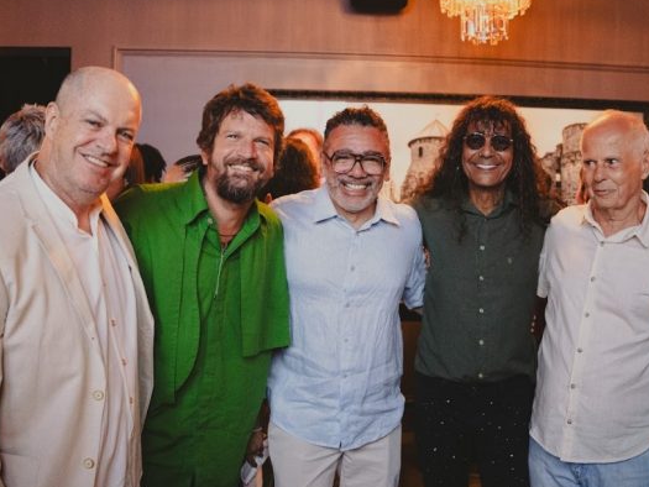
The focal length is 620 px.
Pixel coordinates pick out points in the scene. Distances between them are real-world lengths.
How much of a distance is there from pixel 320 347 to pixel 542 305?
1.32 metres

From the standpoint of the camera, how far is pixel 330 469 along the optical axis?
2.24 meters

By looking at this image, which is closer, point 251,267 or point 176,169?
point 251,267

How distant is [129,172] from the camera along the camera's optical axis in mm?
2901

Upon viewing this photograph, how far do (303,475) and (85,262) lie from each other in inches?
42.7

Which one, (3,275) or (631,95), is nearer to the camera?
(3,275)

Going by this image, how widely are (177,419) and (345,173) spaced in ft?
3.34

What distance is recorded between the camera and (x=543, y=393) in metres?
2.14

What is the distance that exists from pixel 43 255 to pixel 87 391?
346 mm

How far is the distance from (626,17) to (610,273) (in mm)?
3774

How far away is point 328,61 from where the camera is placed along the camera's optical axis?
4.92m

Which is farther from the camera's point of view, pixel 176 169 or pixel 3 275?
pixel 176 169

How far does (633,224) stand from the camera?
208 centimetres

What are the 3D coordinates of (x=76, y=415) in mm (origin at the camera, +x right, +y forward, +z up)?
(-592, 1536, -413)

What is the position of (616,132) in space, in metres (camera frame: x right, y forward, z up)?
(1.00, 2.05, 0.38)

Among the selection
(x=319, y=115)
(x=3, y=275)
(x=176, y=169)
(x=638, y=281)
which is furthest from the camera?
(x=319, y=115)

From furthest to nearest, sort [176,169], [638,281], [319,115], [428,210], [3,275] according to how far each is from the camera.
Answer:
[319,115], [176,169], [428,210], [638,281], [3,275]

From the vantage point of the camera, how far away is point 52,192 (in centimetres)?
166

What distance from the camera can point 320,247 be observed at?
228 cm

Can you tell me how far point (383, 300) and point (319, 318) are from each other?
0.80 ft

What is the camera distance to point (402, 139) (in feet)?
16.1

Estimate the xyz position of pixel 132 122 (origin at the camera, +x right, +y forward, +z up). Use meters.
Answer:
(-0.53, 1.76, 0.34)

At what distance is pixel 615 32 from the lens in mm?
4896
